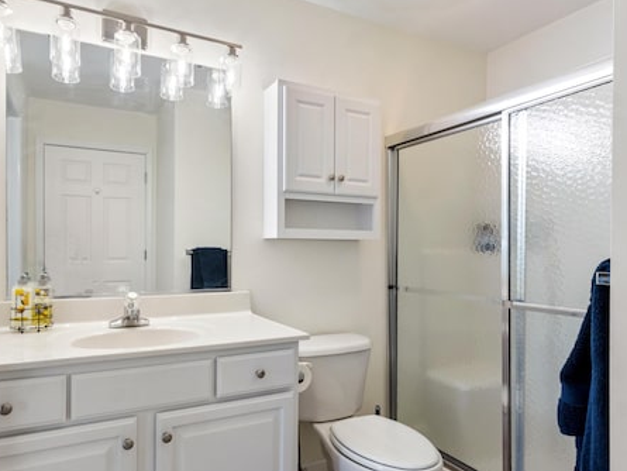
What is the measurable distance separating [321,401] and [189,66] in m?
1.60

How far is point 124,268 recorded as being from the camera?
162cm

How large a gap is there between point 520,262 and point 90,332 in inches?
68.4

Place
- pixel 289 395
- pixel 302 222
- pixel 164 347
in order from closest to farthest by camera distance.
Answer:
pixel 164 347 < pixel 289 395 < pixel 302 222

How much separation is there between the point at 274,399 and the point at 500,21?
2.36 metres

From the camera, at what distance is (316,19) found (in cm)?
215

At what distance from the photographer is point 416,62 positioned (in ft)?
8.24

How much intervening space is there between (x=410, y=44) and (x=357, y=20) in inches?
15.4

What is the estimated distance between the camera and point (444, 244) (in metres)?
2.15

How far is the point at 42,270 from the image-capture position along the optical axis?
1468 mm

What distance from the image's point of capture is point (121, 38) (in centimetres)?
160

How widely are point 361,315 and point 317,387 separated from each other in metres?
0.57

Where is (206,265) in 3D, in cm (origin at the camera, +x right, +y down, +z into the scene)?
(-49, 14, 179)

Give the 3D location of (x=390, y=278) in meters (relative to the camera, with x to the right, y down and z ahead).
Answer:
(0.43, 0.25, 2.36)

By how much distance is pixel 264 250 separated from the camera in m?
1.97

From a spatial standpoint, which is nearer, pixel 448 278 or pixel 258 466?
pixel 258 466

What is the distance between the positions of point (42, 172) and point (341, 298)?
4.96ft

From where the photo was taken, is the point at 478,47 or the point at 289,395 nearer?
the point at 289,395

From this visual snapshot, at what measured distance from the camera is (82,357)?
106cm

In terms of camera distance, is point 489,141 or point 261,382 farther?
point 489,141

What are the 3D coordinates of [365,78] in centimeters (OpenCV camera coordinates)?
(27, -86, 232)

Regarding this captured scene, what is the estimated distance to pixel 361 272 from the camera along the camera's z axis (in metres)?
2.27

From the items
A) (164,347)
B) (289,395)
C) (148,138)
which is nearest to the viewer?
(164,347)
